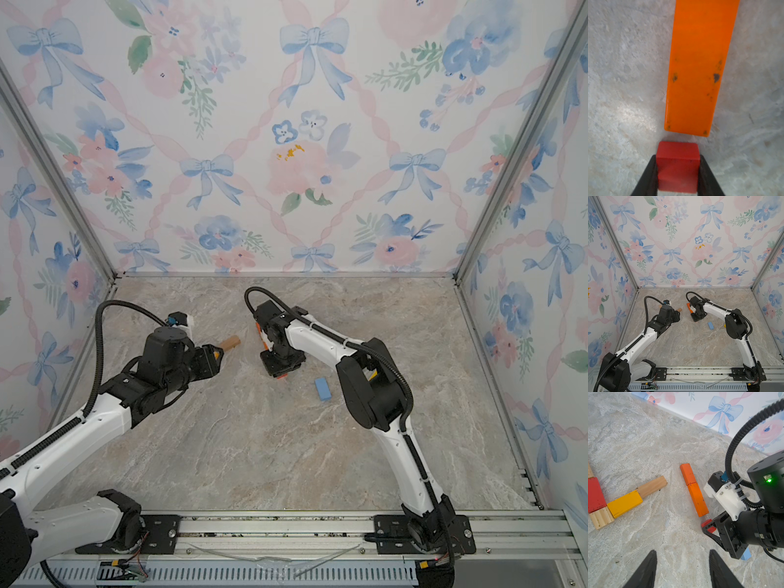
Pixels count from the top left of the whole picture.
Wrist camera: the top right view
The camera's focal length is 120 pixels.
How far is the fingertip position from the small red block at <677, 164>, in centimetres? 1.6 centimetres.
